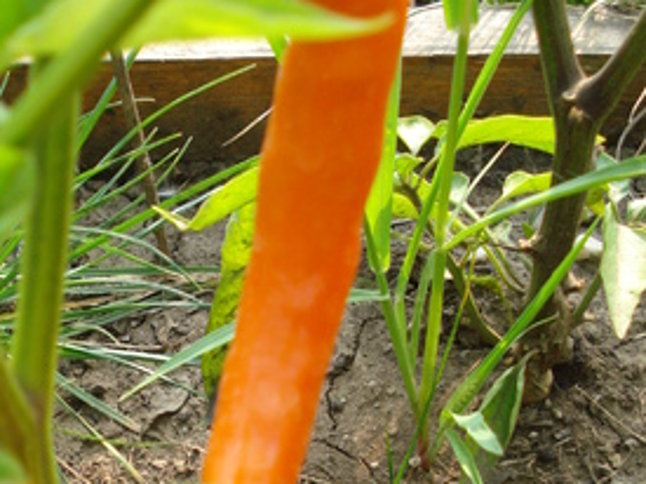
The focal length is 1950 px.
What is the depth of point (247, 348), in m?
0.411
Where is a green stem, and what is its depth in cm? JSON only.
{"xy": [45, 297], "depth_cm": 37.1}
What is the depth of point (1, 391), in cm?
36.6
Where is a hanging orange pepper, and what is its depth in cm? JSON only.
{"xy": [301, 273], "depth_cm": 40.8}
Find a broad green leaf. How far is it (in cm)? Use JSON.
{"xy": [179, 8], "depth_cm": 28.7}
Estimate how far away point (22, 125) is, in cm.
30.8
